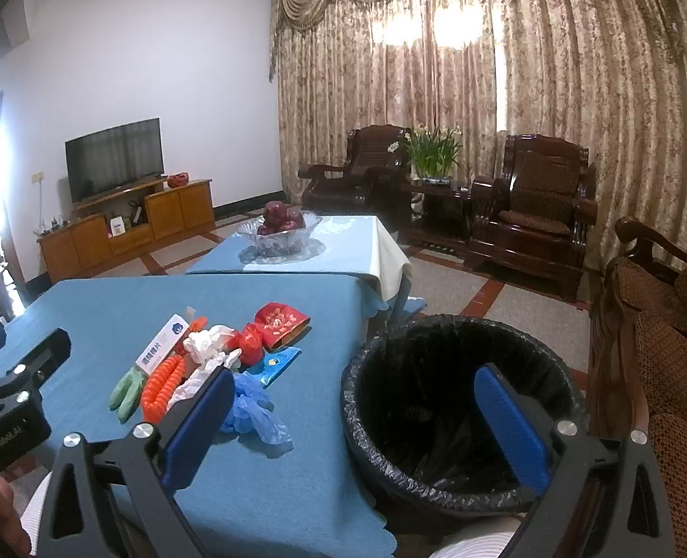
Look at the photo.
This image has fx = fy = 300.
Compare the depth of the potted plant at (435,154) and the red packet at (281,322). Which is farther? The potted plant.
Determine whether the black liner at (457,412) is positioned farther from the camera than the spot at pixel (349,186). No.
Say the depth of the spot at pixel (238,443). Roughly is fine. Approximately 0.3 meters.
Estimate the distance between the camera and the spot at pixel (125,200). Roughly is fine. Approximately 2.5 meters.
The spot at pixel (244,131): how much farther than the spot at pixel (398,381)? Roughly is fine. Approximately 3.0 meters.
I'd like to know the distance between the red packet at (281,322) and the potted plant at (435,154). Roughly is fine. Approximately 1.9 meters.
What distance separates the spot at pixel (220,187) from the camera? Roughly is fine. Approximately 3.5 meters.
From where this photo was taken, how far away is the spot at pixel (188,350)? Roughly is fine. Approximately 0.4 meters.
